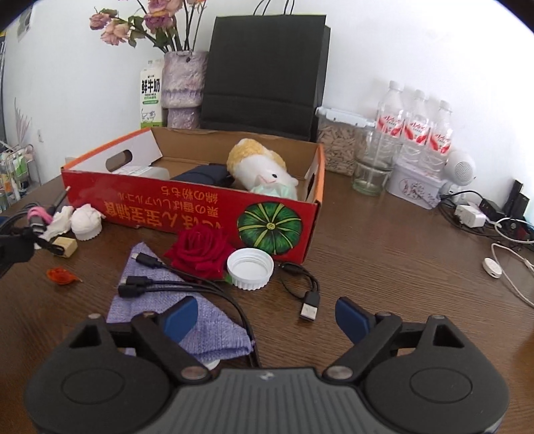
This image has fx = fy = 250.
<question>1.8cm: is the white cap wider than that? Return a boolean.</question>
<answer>true</answer>
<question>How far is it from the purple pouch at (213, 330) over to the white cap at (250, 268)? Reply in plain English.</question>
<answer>They're about 7.7cm apart.</answer>
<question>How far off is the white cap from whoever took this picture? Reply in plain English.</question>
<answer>About 21.6cm.</answer>
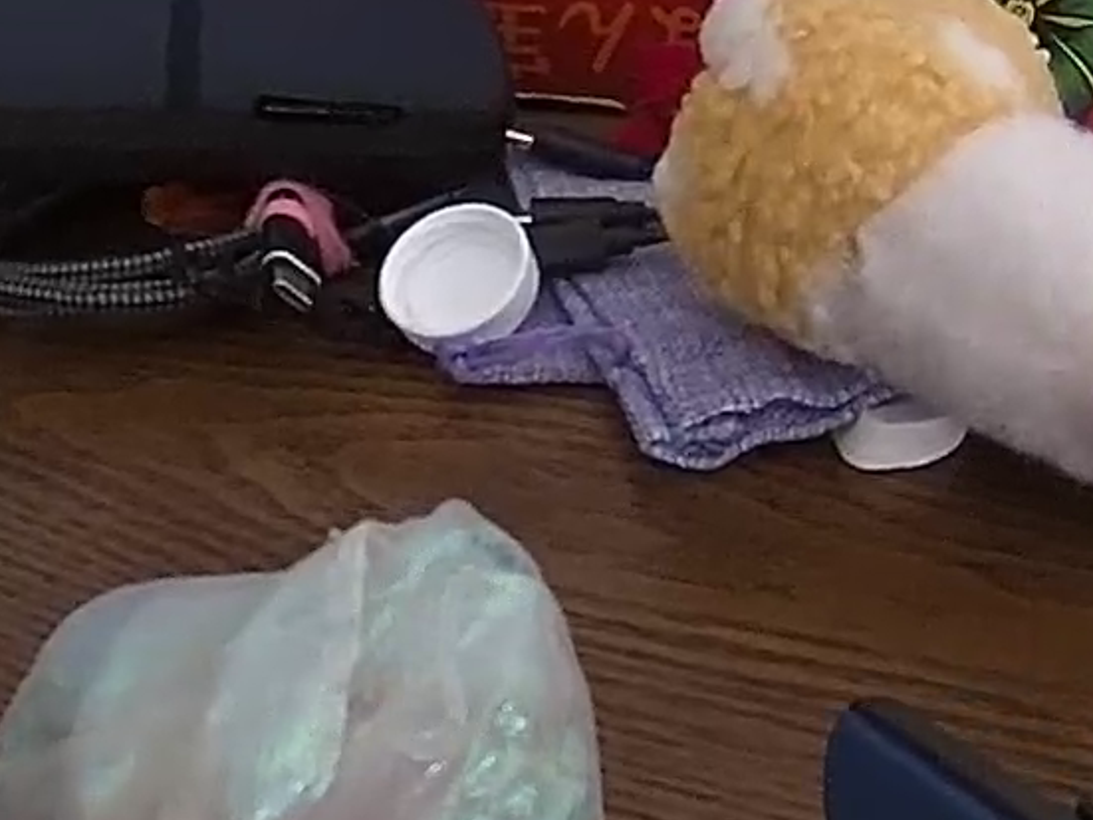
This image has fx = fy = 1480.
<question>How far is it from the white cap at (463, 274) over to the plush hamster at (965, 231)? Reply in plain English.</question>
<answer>They're about 10.1cm apart.</answer>
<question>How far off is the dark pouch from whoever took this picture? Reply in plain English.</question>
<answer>About 30.3cm.</answer>
